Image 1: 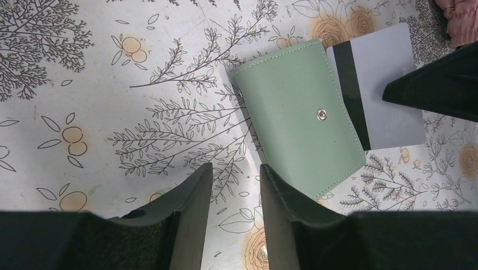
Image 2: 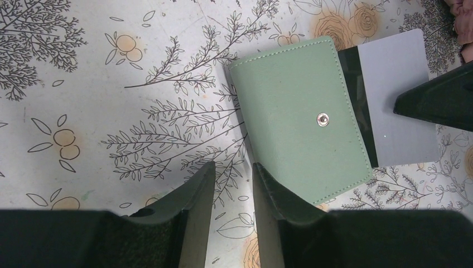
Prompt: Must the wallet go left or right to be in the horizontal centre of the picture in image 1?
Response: left

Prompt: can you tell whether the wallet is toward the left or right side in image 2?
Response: right

